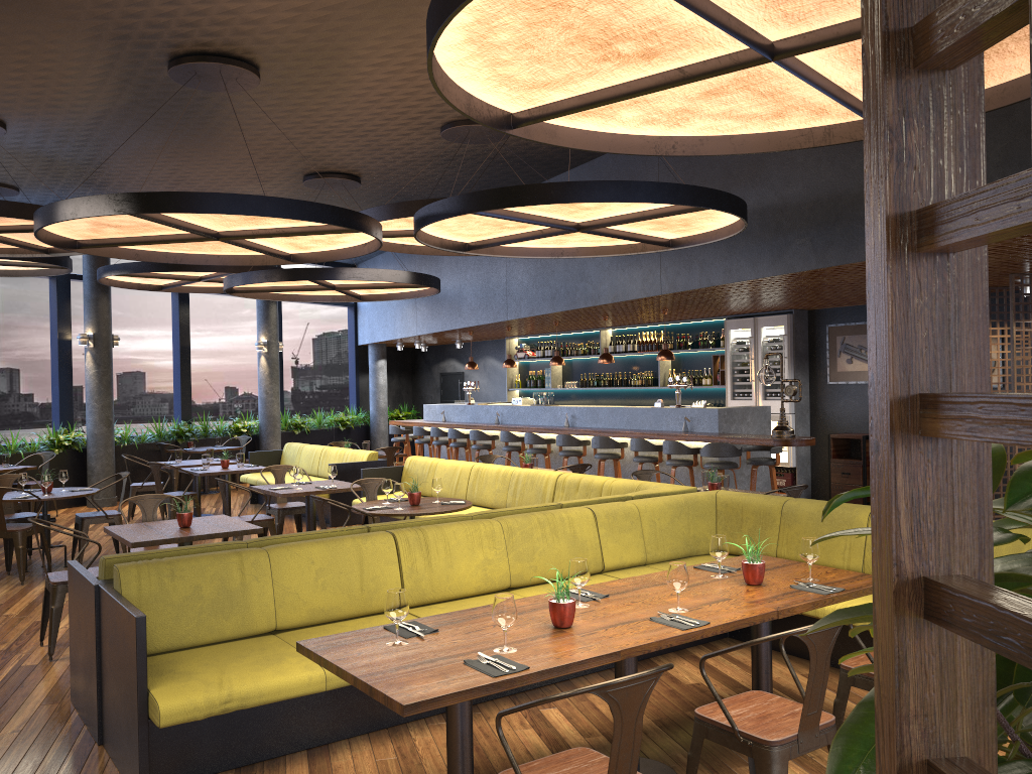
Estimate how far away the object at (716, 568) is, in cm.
467.0
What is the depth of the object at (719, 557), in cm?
450.1
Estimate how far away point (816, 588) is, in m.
4.204
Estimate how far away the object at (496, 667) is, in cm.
316.3
